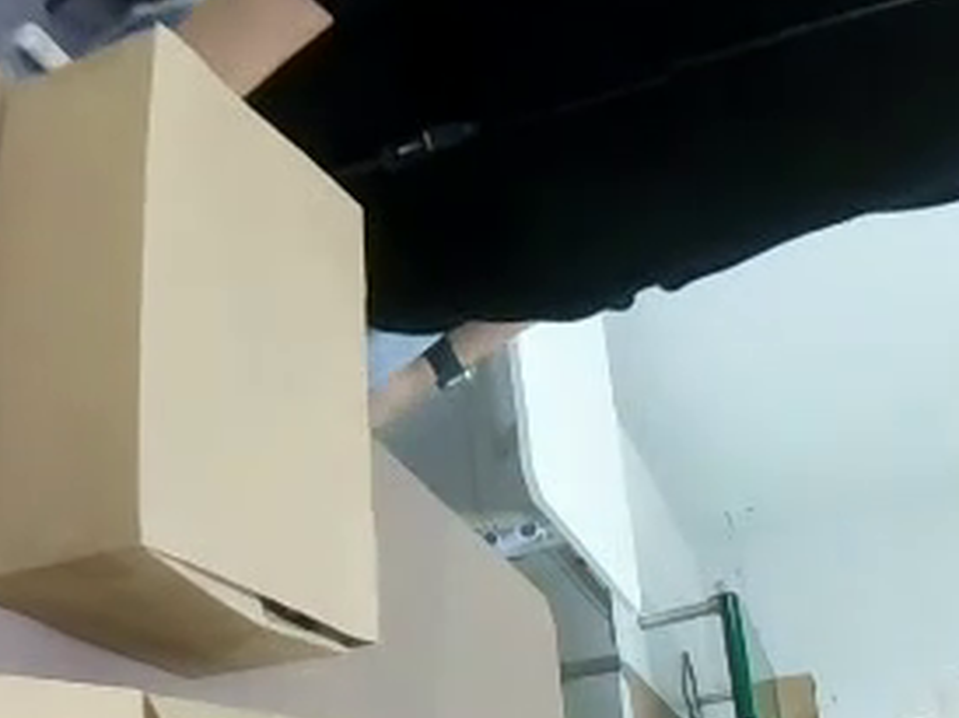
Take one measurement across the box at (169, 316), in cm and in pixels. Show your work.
Physical size ≈ 28.3 cm
Endpoints: (169, 33), (169, 667)
Apparent size = 667 - 33 = 634 px
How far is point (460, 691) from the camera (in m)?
0.993
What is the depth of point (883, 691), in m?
3.688
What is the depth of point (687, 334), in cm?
342.4
